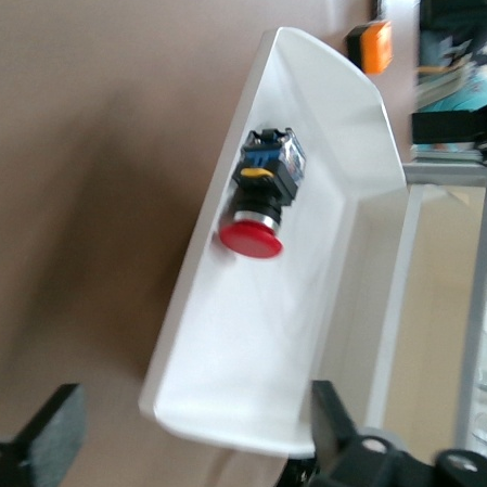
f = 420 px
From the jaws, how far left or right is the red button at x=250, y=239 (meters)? 0.024m right
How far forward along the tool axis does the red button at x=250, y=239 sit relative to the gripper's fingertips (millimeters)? 75mm
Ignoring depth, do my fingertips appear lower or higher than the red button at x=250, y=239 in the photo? lower
